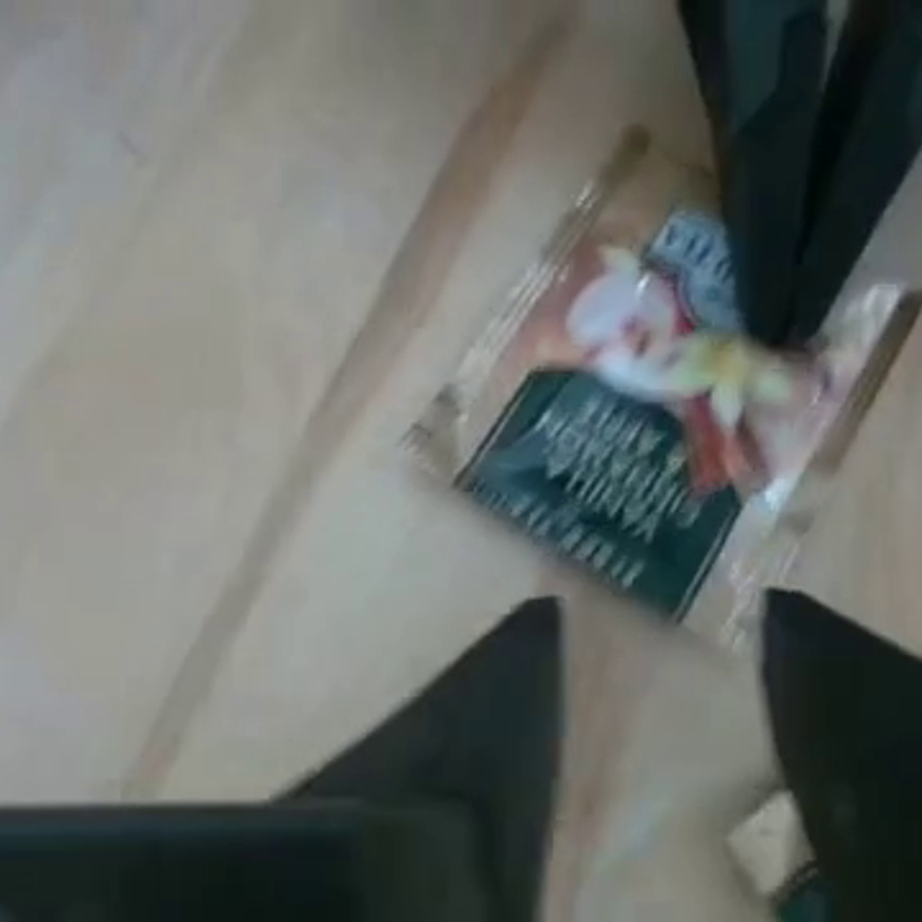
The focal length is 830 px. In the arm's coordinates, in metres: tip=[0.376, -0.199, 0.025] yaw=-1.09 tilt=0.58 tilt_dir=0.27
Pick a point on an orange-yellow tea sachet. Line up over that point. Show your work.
Orange-yellow tea sachet: at (662, 436)
Spot straight below the gripper: (613, 622)
Error right in the image: about 0.009 m
Error up in the image: about 0.032 m
Image right, in the arm's axes = (cos(yaw), sin(yaw)) = (cos(-1.09), sin(-1.09)) = (0.462, -0.887)
Image up, in the arm's axes = (-sin(yaw), cos(yaw)) = (0.887, 0.462)
Move = error right * image right + error up * image up = 0.009 * (0.462, -0.887) + 0.032 * (0.887, 0.462) = (0.033, 0.007) m
New position = tip + move = (0.376, -0.199) + (0.033, 0.007) = (0.409, -0.192) m
Distance to move = sqrt(0.033^2 + 0.007^2) = 0.034 m
Lined up to begin with (within 0.02 m)? 0.034 >= 0.02, so no
